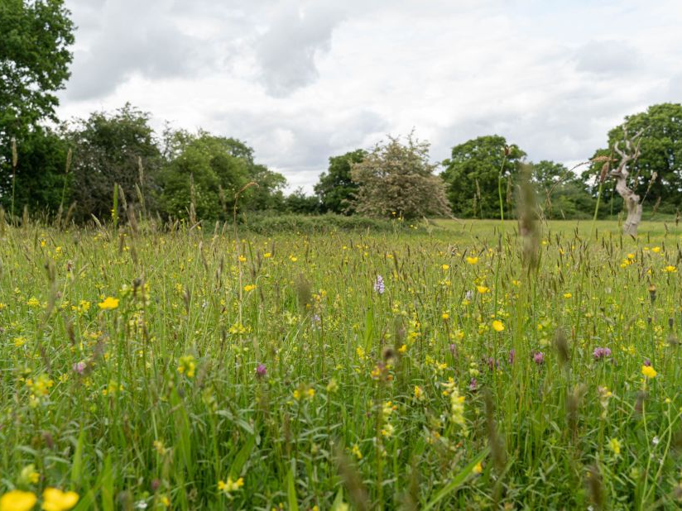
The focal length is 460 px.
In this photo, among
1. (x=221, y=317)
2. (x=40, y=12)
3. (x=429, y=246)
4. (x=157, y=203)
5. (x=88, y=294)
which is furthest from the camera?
(x=157, y=203)

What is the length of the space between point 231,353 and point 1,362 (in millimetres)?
1393

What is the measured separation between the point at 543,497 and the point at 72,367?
1.91 metres

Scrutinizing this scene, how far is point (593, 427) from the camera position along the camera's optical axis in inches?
75.7

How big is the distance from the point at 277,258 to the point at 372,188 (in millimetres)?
21418

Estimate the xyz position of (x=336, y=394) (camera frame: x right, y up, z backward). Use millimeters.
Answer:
(-20, -625, -2080)

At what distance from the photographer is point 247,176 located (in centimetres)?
3936

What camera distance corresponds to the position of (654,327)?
295 centimetres

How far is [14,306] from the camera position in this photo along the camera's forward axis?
134 inches

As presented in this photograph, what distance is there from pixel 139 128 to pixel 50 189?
6094 mm

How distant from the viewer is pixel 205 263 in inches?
94.4

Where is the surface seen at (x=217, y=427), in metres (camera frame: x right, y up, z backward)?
(-0.42, -0.58, -1.57)

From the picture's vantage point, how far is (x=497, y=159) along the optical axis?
159ft

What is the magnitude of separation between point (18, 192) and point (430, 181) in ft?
62.0

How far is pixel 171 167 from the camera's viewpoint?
27209 mm

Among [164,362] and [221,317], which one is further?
[221,317]

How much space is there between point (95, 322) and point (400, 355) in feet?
6.71

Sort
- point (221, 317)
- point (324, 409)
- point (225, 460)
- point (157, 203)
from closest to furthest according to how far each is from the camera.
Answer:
point (225, 460) < point (324, 409) < point (221, 317) < point (157, 203)

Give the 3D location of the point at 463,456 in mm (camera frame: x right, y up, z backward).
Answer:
(443, -723, -1669)

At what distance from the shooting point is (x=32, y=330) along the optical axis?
2.92m

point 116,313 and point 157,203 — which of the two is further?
point 157,203

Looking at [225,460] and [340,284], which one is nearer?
[225,460]

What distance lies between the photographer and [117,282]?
3470 millimetres
